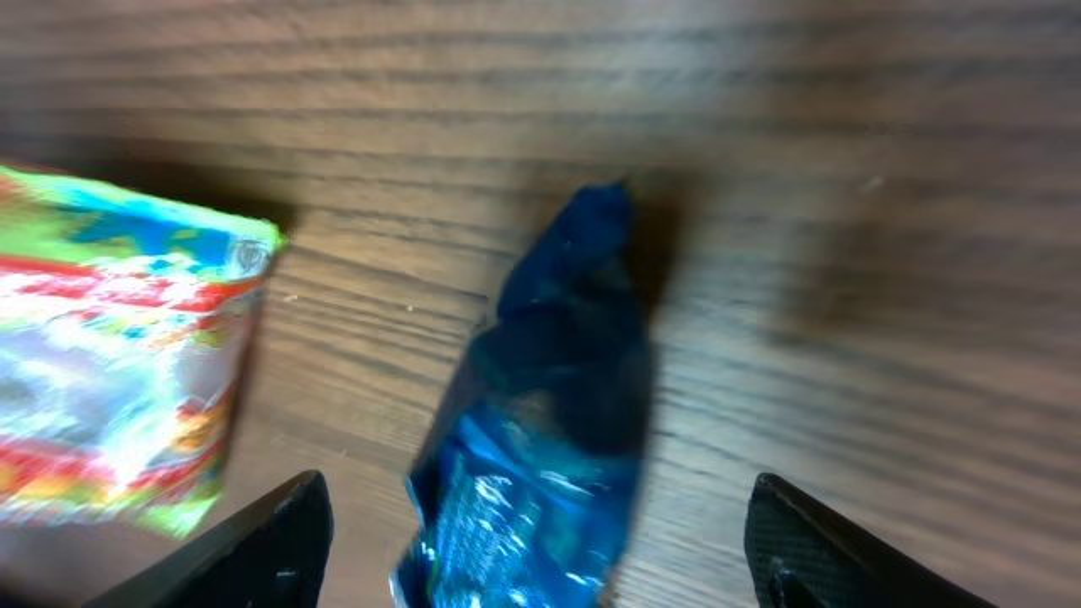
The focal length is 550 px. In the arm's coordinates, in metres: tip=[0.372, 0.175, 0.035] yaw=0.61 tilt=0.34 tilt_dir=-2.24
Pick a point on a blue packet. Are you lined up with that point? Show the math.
Blue packet: at (571, 318)
Spot straight below the gripper: (540, 487)
Error right in the picture ~ 0.000 m
Error up in the picture ~ 0.022 m
Picture right, in the arm's axes = (cos(yaw), sin(yaw)) = (cos(0.61), sin(0.61)) = (0.820, 0.573)
Picture up, in the arm's axes = (-sin(yaw), cos(yaw)) = (-0.573, 0.820)
Move = error right * picture right + error up * picture up = 0.000 * (0.820, 0.573) + 0.022 * (-0.573, 0.820) = (-0.013, 0.018) m
Goal = tip + move = (0.372, 0.175) + (-0.013, 0.018) = (0.359, 0.193) m
Distance to move = sqrt((-0.013)**2 + 0.018**2) = 0.022 m
Lined up (within 0.02 m)? 0.022 >= 0.02, so no
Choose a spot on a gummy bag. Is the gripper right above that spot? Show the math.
Gummy bag: at (132, 269)
Spot straight below the gripper: (540, 487)
Error right in the picture ~ -0.107 m
Error up in the picture ~ 0.019 m
Picture right, in the arm's axes = (cos(yaw), sin(yaw)) = (cos(0.61), sin(0.61)) = (0.820, 0.573)
Picture up, in the arm's axes = (-sin(yaw), cos(yaw)) = (-0.573, 0.820)
Move = error right * picture right + error up * picture up = -0.107 * (0.820, 0.573) + 0.019 * (-0.573, 0.820) = (-0.099, -0.046) m
Goal = tip + move = (0.372, 0.175) + (-0.099, -0.046) = (0.273, 0.129) m
Distance to move = sqrt((-0.099)**2 + (-0.046)**2) = 0.109 m
Lined up (within 0.02 m)? 0.109 >= 0.02, so no
